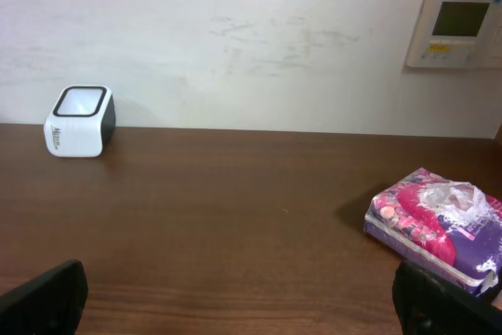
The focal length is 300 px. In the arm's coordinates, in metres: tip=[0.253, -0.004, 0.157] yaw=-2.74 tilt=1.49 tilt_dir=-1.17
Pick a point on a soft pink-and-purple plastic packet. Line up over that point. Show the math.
Soft pink-and-purple plastic packet: pixel (447, 223)
Spot straight below the gripper: below the picture
Gap right in the picture ≈ 0.210 m
Gap up in the picture ≈ 0.164 m
Picture right, in the arm's axes = (cos(yaw), sin(yaw)) = (cos(-2.74), sin(-2.74)) = (-0.920, -0.391)
Picture up, in the arm's axes = (-sin(yaw), cos(yaw)) = (0.391, -0.920)
Move = gap right × picture right + gap up × picture up = 0.210 × (-0.920, -0.391) + 0.164 × (0.391, -0.920) = (-0.129, -0.233) m
New position = tip + move = (0.253, -0.004) + (-0.129, -0.233) = (0.124, -0.237) m
Distance to move = √((-0.129)² + (-0.233)²) = 0.266 m
Lined up to begin with (within 0.02 m)? 0.266 ≥ 0.02, so no
